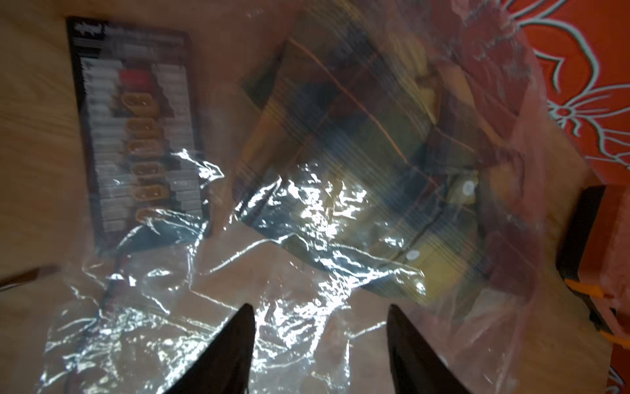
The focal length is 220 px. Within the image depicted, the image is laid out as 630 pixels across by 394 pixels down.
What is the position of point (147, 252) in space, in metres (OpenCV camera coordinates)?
(-0.128, 0.043, 0.166)

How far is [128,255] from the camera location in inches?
6.30

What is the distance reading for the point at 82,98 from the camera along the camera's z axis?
0.14 m

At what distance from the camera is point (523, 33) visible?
31.3cm

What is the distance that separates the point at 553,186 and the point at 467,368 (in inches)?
13.28

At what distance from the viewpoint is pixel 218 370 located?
2.72 inches

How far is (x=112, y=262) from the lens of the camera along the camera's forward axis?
0.16 metres

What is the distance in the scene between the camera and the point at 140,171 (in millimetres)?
158

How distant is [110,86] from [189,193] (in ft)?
0.27

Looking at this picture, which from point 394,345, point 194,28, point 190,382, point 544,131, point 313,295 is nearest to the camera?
point 190,382

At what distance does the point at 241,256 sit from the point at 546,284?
0.52 m

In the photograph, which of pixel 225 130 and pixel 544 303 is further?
pixel 544 303

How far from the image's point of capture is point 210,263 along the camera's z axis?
18.4 centimetres

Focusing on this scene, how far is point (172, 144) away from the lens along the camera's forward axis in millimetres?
167

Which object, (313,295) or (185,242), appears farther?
(313,295)

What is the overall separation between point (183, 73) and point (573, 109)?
591mm

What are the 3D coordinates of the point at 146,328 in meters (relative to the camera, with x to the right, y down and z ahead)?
(-0.130, 0.097, 0.166)

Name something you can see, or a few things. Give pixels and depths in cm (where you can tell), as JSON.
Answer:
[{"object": "yellow-green plaid shirt", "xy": [358, 143]}, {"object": "printed card", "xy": [136, 130], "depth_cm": 15.6}]
